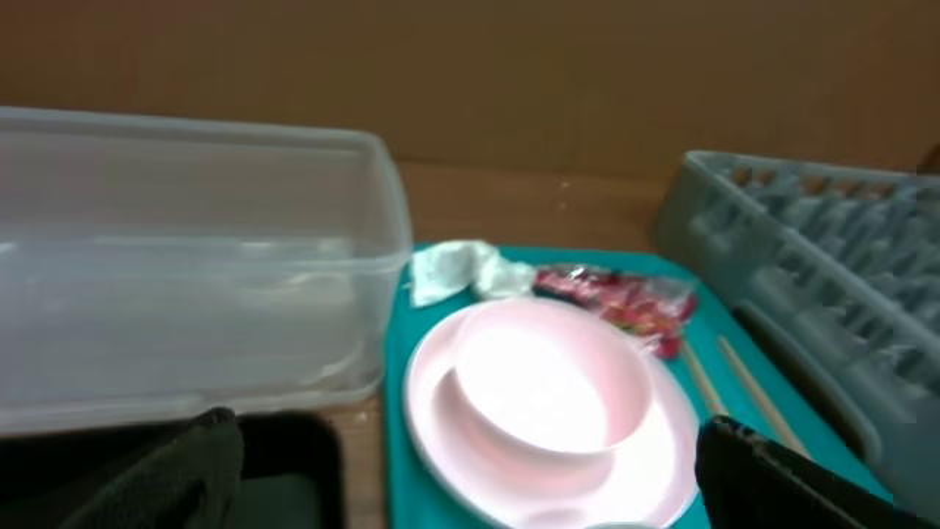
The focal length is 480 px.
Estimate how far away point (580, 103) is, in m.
0.613
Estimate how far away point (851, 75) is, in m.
0.681
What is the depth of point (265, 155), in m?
0.358
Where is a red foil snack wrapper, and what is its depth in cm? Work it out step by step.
Position in the image: (648, 303)
Edge pixels: (540, 267), (684, 323)
Size in the image = √((684 − 540)² + (323 − 267)²) = 155 px
True size ≈ 12.2 cm
Depth = focal length × true size ÷ size in the image = 480 × 12.2 ÷ 155 = 37.8 cm
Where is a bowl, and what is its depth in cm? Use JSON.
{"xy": [552, 376], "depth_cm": 33.0}
